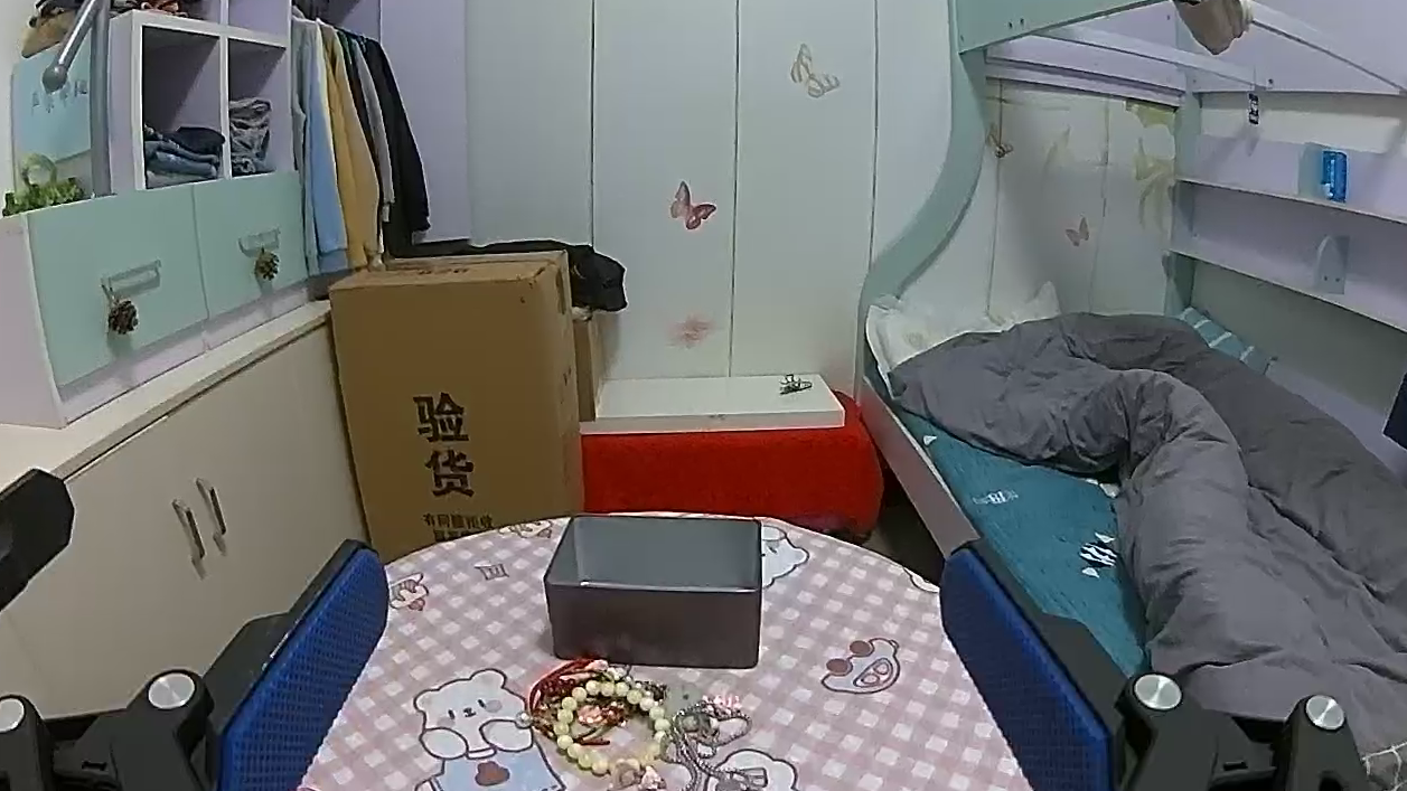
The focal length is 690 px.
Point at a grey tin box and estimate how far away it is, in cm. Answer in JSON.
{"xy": [704, 592], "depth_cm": 41.7}
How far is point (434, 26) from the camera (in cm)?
164.5
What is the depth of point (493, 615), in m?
0.490
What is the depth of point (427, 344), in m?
1.244
